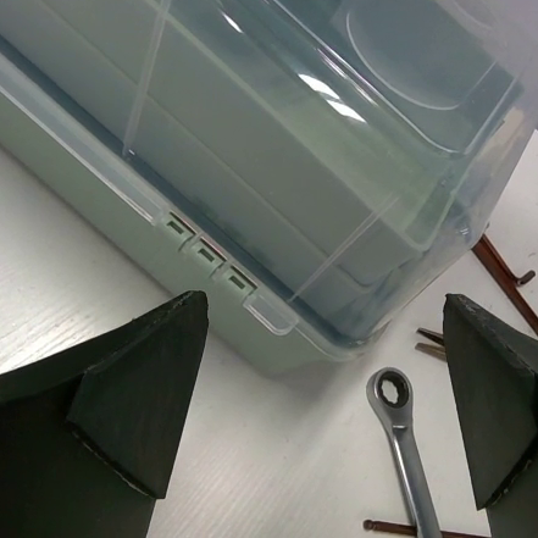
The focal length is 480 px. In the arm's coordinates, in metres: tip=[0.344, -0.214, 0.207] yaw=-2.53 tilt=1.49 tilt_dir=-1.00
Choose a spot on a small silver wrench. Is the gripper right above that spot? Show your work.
Small silver wrench: pixel (393, 412)
Where the gripper would land: (186, 433)
Error right in the picture ≈ 0.146 m
Error up in the picture ≈ 0.029 m
Picture right, in the arm's axes = (cos(yaw), sin(yaw)) = (cos(-2.53), sin(-2.53)) = (-0.819, -0.574)
Picture up, in the arm's axes = (-sin(yaw), cos(yaw)) = (0.574, -0.819)
Move = error right × picture right + error up × picture up = 0.146 × (-0.819, -0.574) + 0.029 × (0.574, -0.819) = (-0.103, -0.108) m
Goal = tip + move = (0.344, -0.214) + (-0.103, -0.108) = (0.241, -0.322) m
Distance to move = √((-0.103)² + (-0.108)²) = 0.149 m
Lined up (within 0.02 m)? 0.149 ≥ 0.02, so no
